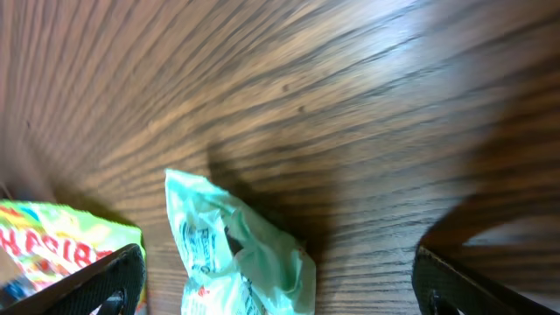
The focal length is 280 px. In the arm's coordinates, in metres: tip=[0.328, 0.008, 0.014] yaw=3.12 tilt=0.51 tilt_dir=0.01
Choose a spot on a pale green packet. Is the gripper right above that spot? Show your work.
Pale green packet: pixel (254, 281)
Spot straight below the gripper: (307, 220)
Error right in the picture ≈ -0.007 m
Error up in the picture ≈ -0.008 m
Picture right, in the arm's axes = (cos(yaw), sin(yaw)) = (cos(3.12), sin(3.12)) = (-1.000, 0.022)
Picture up, in the arm's axes = (-sin(yaw), cos(yaw)) = (-0.022, -1.000)
Move = error right * picture right + error up * picture up = -0.007 * (-1.000, 0.022) + (-0.008) * (-0.022, -1.000) = (0.007, 0.008) m
Goal = tip + move = (0.328, 0.008) + (0.007, 0.008) = (0.335, 0.016) m
Distance to move = sqrt(0.007^2 + 0.008^2) = 0.011 m
Lined up (within 0.02 m)? 0.011 < 0.02, so yes
